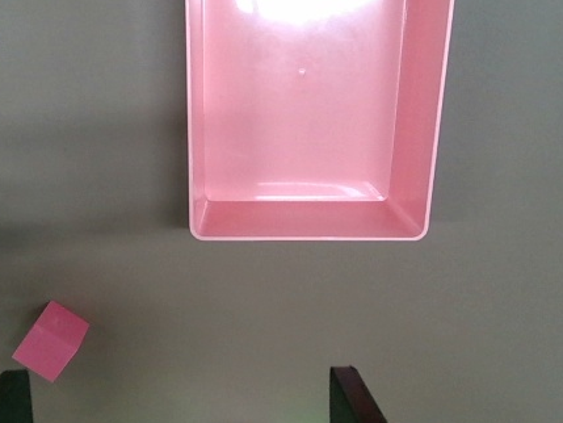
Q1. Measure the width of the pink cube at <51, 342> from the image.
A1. Roughly 6.0 centimetres

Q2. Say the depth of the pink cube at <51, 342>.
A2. Roughly 61.1 centimetres

